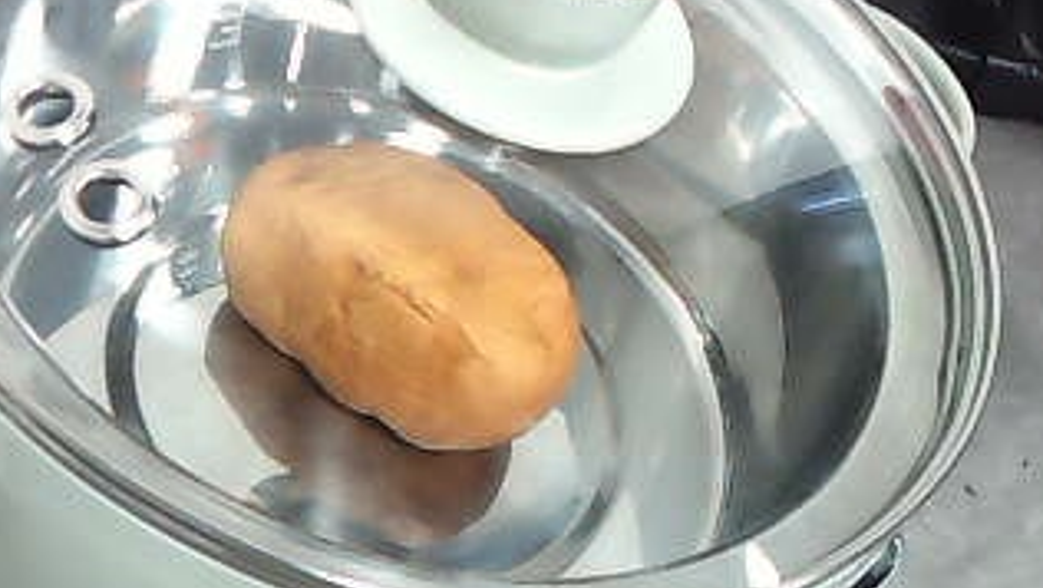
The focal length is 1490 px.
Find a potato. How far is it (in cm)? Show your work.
Position in the image: (384, 269)
Endpoints: (263, 165), (543, 412)
Span in the image = sqrt((543 - 263)^2 + (412 - 165)^2) = 373 px
Actual span: about 9.0 cm
Distance = focal length * actual span / span in the image = 1490 * 9.0 / 373 = 36.0 cm
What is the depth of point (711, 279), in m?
0.42
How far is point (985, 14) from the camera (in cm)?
62.5
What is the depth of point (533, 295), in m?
0.35
